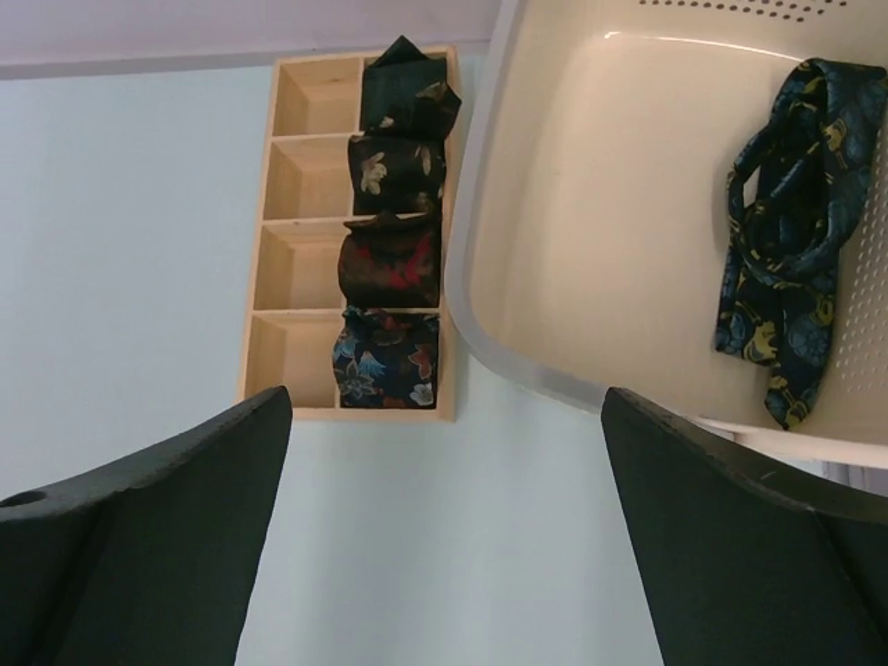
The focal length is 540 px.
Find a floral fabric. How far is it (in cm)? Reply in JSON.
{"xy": [812, 153], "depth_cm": 38.7}
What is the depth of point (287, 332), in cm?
44.7
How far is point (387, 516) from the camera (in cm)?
42.9
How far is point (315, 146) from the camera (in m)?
0.462
